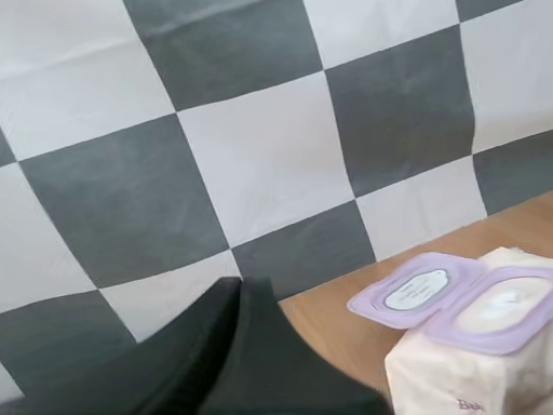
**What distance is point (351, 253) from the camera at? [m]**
0.538 m

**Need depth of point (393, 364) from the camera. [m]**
0.293 m

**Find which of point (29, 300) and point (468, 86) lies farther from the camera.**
point (468, 86)

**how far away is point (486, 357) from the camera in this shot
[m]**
0.254 m

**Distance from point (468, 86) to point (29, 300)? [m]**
0.557 m

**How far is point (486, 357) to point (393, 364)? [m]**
0.065 m

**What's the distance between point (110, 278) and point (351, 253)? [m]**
0.287 m

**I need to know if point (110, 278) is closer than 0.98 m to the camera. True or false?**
true

